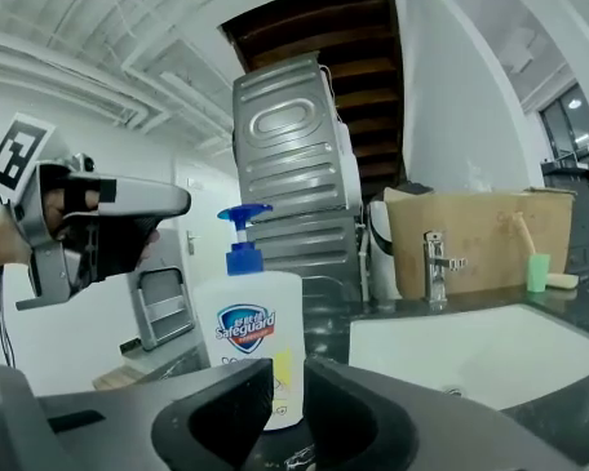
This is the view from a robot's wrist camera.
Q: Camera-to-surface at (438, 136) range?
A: 4.0 ft
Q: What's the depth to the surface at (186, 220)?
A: 7.5 ft
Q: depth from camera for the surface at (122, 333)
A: 4.0 ft
